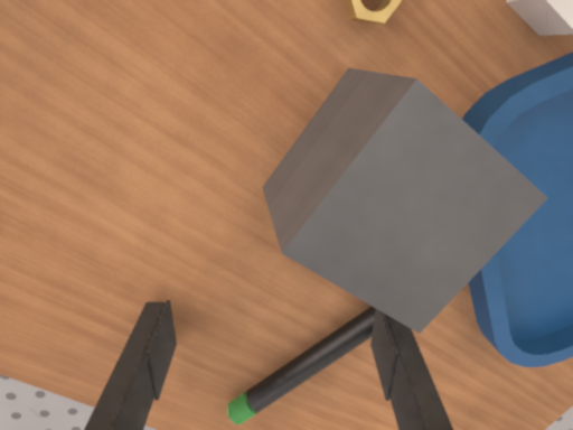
What would it take, sideways and vertically, for the arm to point at the block? 26 mm to the right and 58 mm up, then it's aligned.
Compute the lateral displacement of the spot at pixel 462,113 from the center of the fingertips. Something like 57 mm to the right.
Side of the spot at pixel 343,86 with respect to the end effector: left or right? I'd say right.
